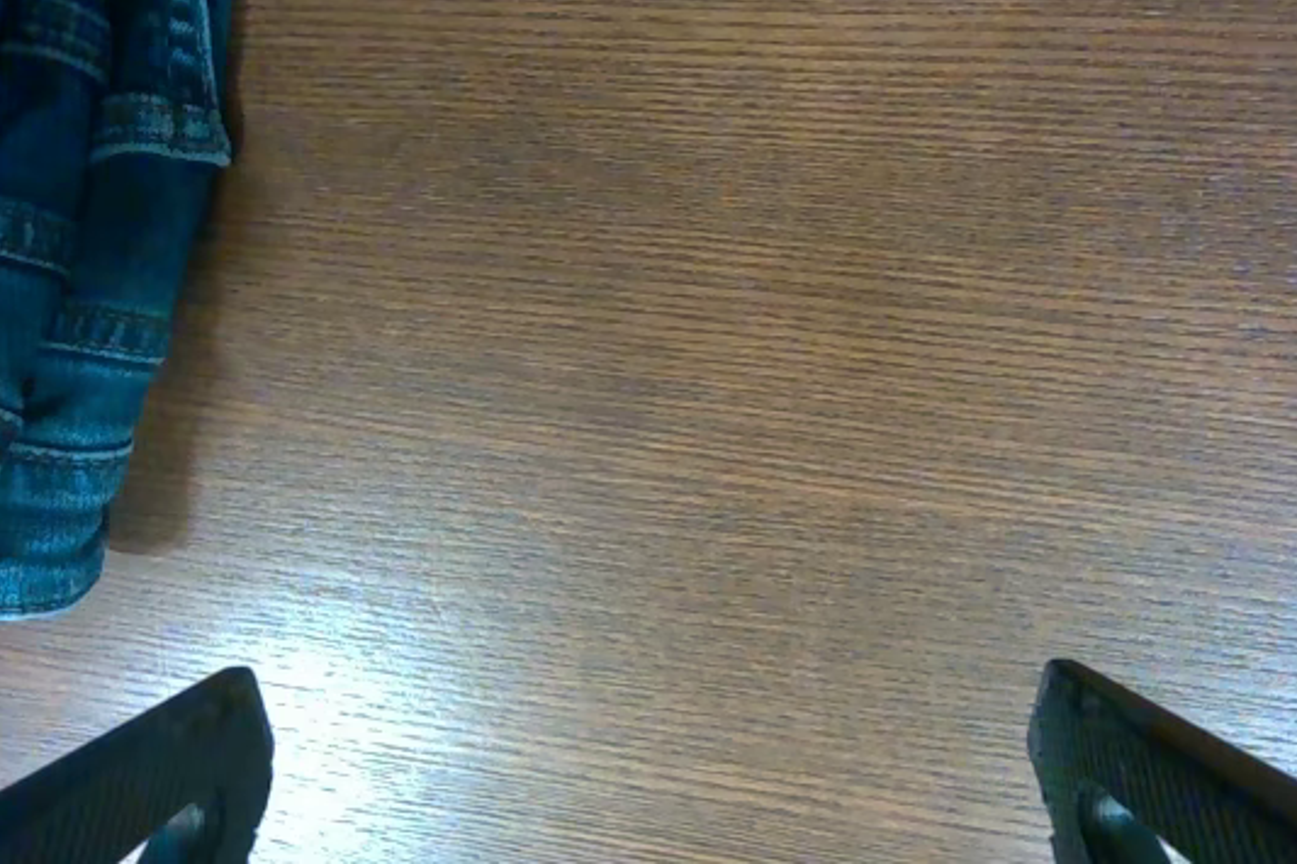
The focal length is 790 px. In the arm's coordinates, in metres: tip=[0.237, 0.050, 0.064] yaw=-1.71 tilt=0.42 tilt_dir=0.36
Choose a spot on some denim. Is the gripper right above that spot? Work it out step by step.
Denim: at (52, 137)
Going straight down, the gripper lands at: (725, 557)
Error right in the picture ≈ -0.135 m
Error up in the picture ≈ 0.086 m
Picture right, in the arm's axes = (cos(yaw), sin(yaw)) = (cos(-1.71), sin(-1.71)) = (-0.139, -0.990)
Picture up, in the arm's axes = (-sin(yaw), cos(yaw)) = (0.990, -0.139)
Move = error right × picture right + error up × picture up = -0.135 × (-0.139, -0.990) + 0.086 × (0.990, -0.139) = (0.104, 0.122) m
Goal = tip + move = (0.237, 0.050) + (0.104, 0.122) = (0.341, 0.172) m
Distance to move = √(0.104² + 0.122²) = 0.160 m
Lined up (within 0.02 m)? 0.160 ≥ 0.02, so no
